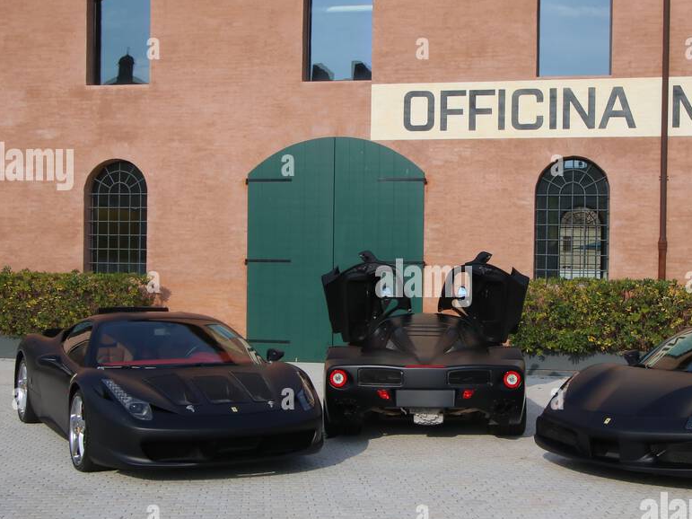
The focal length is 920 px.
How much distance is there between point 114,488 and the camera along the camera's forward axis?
22.7 ft

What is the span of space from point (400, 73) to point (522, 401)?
8.73m

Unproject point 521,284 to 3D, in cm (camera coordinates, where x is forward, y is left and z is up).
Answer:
(977, -189, -26)

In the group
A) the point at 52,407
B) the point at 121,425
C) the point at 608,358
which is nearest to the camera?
the point at 121,425

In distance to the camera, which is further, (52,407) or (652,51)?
(652,51)

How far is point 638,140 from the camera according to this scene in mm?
15136

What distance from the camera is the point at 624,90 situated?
50.0 feet

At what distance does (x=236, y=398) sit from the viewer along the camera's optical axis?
7277 millimetres

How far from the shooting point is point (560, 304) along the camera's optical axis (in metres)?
14.3

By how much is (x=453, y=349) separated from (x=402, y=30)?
28.6 ft

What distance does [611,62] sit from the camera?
1543cm

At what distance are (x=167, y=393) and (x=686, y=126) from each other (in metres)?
10.9

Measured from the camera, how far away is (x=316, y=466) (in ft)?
25.3

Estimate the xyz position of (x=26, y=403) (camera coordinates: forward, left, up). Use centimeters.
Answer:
(975, 329, -150)

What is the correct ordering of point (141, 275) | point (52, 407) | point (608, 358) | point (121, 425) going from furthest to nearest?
point (141, 275) → point (608, 358) → point (52, 407) → point (121, 425)

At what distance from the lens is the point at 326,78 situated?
16.9 m

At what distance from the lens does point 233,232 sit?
55.0ft

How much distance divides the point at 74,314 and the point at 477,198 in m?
7.33

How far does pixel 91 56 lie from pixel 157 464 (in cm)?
1279

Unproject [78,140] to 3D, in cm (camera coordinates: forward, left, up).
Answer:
(1772, 492, 217)

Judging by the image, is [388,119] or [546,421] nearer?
[546,421]

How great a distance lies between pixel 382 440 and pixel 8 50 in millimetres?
12691
